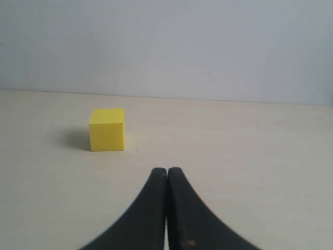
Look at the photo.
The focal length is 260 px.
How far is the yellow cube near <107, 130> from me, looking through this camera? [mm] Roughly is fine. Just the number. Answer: 438
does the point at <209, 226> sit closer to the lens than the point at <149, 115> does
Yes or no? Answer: Yes.
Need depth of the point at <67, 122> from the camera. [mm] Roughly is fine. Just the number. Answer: 543
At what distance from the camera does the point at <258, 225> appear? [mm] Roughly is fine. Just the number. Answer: 322
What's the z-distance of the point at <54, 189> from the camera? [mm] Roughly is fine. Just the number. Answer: 367
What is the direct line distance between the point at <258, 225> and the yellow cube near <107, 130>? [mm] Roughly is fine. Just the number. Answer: 269
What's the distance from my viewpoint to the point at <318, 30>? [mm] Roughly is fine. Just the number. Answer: 598
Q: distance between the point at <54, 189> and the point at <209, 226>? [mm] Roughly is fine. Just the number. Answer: 349
